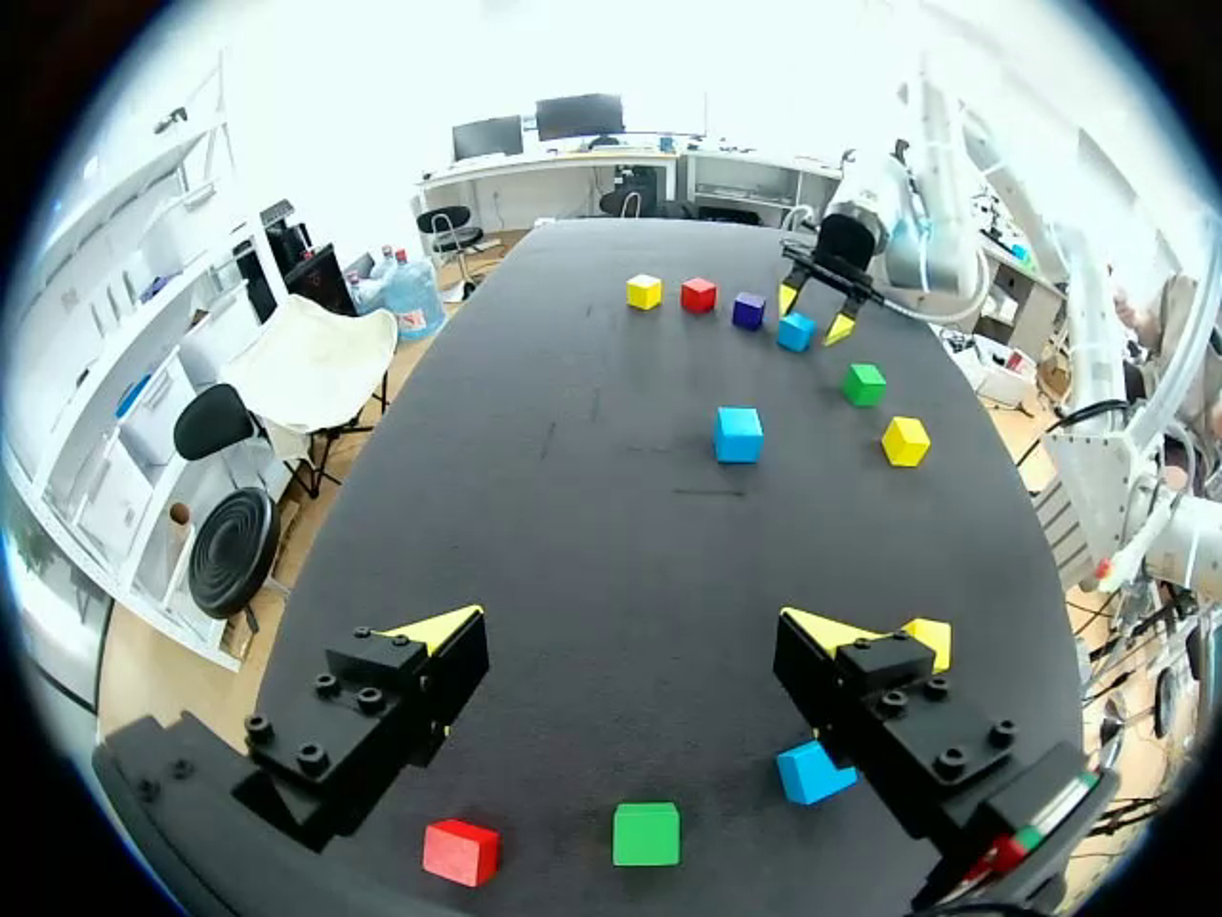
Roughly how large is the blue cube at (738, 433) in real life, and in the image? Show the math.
Actual size: about 4.2 cm
Endpoints: (738, 407), (738, 463)
Apparent size = 463 - 407 = 56 px
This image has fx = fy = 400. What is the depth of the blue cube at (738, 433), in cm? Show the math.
Distance = focal length * actual size / apparent size = 400 * 4.2 / 56 = 30.0 cm
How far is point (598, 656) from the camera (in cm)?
21.2
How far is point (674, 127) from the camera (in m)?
2.004
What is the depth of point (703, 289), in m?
0.429
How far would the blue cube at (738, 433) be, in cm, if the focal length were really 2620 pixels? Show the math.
Distance = focal length * actual size / apparent size = 2620 * 4.2 / 56 = 196.5 cm
